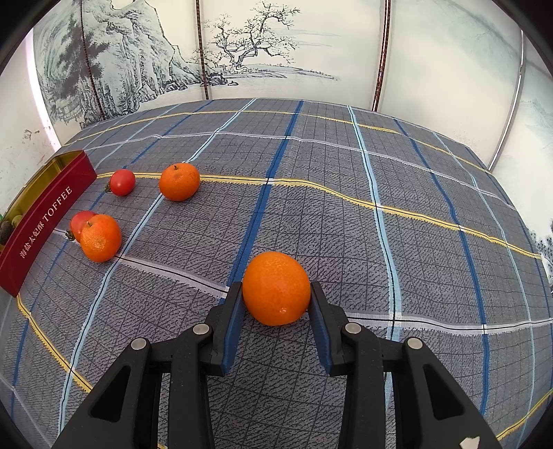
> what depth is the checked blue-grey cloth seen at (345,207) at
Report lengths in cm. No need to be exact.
That's 18 centimeters.
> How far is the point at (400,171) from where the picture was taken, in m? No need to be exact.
0.22 meters, roughly.
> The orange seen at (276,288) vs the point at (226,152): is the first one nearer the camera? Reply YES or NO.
YES
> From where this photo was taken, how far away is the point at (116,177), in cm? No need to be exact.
I'd say 18 centimeters.
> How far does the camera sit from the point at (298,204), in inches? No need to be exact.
Depth: 7 inches.
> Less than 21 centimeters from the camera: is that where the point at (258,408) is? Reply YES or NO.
YES
